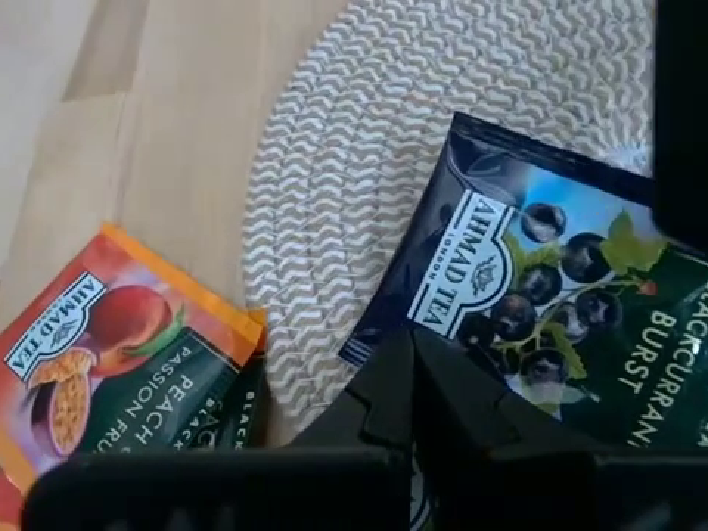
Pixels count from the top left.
The round woven mat near [363, 148] or the dark blue tea sachet near [584, 295], farther from camera? The round woven mat
Say how far the round woven mat near [363, 148] is from the dark blue tea sachet near [584, 295]. 5.8 centimetres
Is the point at [667, 345] less than 5.4 centimetres away from where the picture was taken? No
